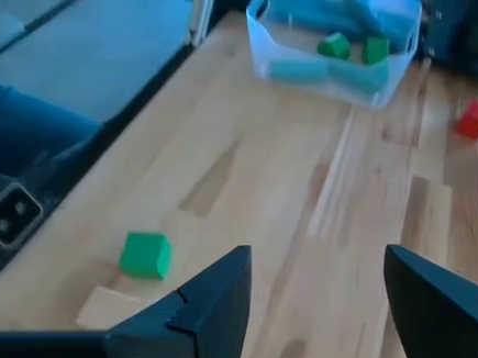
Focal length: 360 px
the green cube at [145, 257] span across (meters)	0.038
depth to the green cube at [145, 257] (meters)	0.282
